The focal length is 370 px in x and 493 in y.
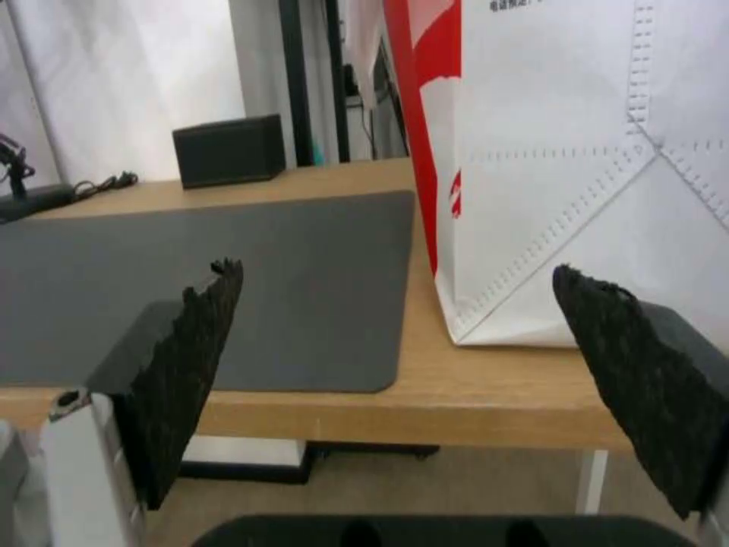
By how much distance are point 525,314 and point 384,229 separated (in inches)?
10.32

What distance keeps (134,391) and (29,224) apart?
0.857 m

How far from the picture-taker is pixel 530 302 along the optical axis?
0.228m

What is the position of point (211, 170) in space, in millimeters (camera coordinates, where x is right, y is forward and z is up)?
(-334, 798, 167)

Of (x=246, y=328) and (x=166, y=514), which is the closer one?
(x=246, y=328)

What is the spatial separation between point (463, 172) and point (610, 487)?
1174 mm

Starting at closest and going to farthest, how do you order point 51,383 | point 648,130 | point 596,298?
point 596,298
point 648,130
point 51,383

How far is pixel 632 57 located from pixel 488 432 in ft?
0.554

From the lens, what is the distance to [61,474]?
0.201 feet

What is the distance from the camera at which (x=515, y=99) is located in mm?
210

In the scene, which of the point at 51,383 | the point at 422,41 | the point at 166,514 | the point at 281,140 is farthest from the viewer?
the point at 166,514

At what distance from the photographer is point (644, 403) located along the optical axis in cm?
8.7

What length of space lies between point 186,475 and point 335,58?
127.9 centimetres

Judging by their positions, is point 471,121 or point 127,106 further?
point 127,106

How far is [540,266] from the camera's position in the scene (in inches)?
8.73

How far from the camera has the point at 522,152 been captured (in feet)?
0.703

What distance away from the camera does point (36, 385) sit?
308 millimetres

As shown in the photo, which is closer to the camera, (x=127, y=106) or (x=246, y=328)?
(x=246, y=328)

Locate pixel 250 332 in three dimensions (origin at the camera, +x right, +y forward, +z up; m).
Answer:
(-0.098, 0.315, -0.038)

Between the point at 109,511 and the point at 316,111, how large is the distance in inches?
52.49

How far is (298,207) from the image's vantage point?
1.979 feet

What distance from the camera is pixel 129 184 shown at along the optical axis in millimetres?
944

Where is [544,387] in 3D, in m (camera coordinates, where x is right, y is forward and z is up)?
(0.107, 0.220, -0.051)
